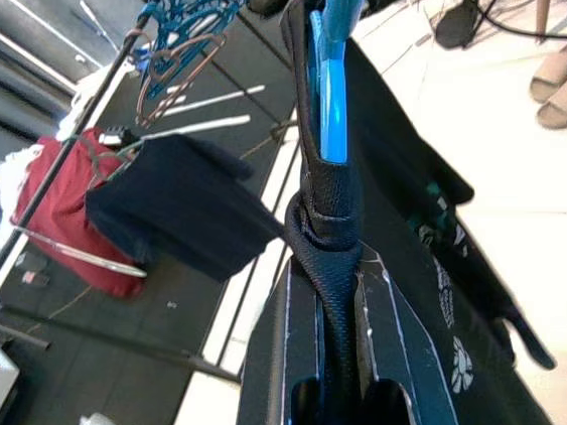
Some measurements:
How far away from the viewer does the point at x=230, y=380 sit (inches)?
43.8
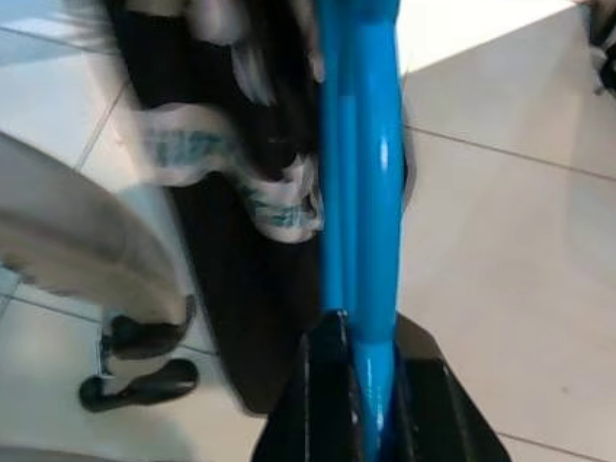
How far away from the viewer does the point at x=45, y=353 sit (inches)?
36.3
